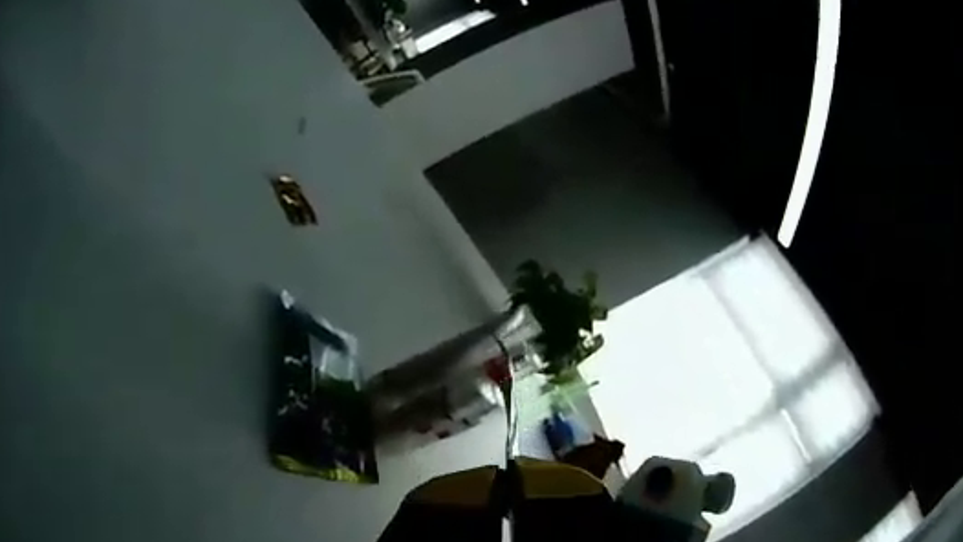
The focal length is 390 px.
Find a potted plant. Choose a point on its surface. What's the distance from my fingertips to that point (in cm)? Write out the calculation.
Where the fingertips would meet: pixel (485, 429), depth ≈ 12.4 cm
Potted plant: pixel (568, 314), depth ≈ 113.7 cm
Ahead = object depth - fingertip depth = 113.7 - 12.4 = 101.3 cm
Right of the fingertips ≈ 22.6 cm
Down from the fingertips ≈ 5.0 cm
Total distance = √(ahead² + right² + down²) = √(101.3² + 22.6² + 5.0²) = 103.9 cm
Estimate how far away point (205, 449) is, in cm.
16.6
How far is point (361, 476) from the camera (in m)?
0.287
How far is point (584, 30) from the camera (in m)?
2.548
